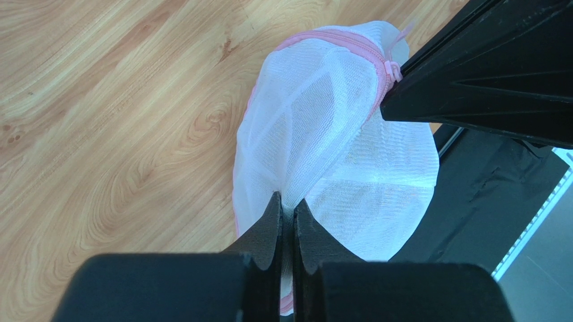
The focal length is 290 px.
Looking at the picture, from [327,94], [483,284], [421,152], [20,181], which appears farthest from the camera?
[20,181]

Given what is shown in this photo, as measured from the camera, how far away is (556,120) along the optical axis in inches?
4.41

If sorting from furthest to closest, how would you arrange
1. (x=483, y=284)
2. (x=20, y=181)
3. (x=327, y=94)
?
(x=20, y=181) > (x=327, y=94) > (x=483, y=284)

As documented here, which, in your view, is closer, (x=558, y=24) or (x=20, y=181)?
(x=558, y=24)

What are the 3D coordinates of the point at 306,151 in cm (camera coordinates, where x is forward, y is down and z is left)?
(14.0, -0.6, -0.8)

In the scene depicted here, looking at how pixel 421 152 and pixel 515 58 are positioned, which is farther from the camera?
pixel 421 152

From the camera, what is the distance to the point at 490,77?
109mm

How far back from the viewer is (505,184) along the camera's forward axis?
30.4 centimetres

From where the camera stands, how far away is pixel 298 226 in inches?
3.88

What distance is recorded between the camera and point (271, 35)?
275mm

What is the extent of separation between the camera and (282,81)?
172 mm

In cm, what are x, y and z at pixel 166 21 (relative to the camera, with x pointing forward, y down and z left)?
(26.1, -12.9, 11.2)

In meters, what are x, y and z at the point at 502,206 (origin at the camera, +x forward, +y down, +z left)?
(0.303, 0.045, -0.224)

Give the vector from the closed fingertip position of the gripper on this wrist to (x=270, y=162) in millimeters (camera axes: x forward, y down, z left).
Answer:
(10, -20, 10)

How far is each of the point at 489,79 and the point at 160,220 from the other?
253 mm

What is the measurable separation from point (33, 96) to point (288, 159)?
0.24 m

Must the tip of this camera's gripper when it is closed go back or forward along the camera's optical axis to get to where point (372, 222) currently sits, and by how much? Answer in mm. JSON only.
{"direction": "forward", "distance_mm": 39}

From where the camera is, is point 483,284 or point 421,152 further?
point 421,152

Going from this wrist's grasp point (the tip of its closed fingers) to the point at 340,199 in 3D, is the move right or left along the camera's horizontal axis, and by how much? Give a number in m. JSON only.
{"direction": "right", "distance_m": 0.032}

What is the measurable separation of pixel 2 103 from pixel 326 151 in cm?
27.8

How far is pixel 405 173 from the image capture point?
191mm

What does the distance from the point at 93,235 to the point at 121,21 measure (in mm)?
189

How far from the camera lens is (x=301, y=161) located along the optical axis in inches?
5.47

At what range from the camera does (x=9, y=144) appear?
0.783 ft

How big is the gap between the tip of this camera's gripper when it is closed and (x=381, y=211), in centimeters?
7.3

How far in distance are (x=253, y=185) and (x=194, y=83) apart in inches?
5.66

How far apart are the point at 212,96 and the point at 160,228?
12.6 cm
